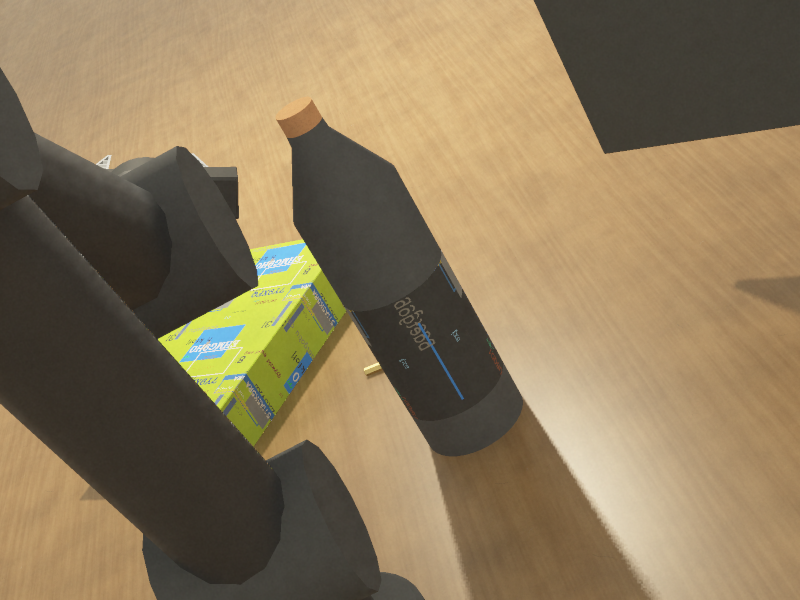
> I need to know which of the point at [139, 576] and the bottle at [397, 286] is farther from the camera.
The point at [139, 576]
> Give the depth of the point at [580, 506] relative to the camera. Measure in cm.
About 92.1 centimeters
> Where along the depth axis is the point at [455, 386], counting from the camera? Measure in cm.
About 100.3 centimeters
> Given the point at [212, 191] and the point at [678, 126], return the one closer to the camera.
The point at [212, 191]
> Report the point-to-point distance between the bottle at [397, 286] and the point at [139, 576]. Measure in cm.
About 37.5 centimeters
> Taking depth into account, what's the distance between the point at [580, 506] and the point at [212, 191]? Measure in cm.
About 34.4 centimeters
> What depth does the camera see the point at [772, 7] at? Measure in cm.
About 93.2 centimeters
